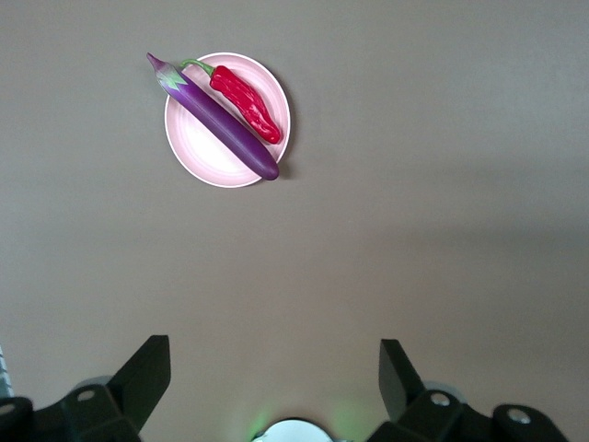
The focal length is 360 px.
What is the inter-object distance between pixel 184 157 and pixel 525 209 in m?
0.53

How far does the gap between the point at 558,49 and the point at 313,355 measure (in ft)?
1.98

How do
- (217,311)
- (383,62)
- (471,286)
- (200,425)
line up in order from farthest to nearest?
(200,425)
(217,311)
(471,286)
(383,62)

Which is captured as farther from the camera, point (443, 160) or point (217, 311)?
point (217, 311)

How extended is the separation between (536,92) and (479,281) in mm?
289

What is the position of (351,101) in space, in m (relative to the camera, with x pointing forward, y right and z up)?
(0.530, 0.080, 0.183)

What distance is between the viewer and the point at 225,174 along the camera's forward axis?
57.7 cm

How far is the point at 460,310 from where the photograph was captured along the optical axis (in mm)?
591

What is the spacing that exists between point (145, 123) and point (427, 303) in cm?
55.6

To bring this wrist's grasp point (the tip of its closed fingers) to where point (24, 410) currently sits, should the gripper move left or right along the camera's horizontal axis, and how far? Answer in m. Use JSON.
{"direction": "left", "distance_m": 0.064}

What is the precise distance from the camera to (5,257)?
69.9 cm

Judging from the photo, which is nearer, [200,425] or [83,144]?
[83,144]

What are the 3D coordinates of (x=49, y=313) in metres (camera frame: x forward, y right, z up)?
(0.721, -0.506, -0.181)

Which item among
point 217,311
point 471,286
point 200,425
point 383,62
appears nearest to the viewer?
point 383,62

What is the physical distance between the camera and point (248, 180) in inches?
22.19

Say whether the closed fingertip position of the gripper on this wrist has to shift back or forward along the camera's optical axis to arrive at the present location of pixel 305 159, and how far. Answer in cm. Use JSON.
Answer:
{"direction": "forward", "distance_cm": 40.0}

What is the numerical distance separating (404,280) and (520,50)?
0.37 meters

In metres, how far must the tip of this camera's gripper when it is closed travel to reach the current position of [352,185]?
0.43

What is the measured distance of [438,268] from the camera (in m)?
0.58

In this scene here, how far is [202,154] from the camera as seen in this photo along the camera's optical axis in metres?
0.58

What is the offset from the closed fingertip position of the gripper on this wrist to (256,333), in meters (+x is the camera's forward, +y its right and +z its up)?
(0.497, -0.066, -0.140)

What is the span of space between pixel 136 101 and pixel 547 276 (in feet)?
2.34

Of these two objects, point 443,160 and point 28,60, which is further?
point 28,60

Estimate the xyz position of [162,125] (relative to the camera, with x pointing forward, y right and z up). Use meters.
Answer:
(0.583, -0.221, 0.163)

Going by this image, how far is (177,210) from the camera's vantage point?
619 mm

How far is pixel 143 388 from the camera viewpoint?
0.12m

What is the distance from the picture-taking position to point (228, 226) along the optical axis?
61.3 cm
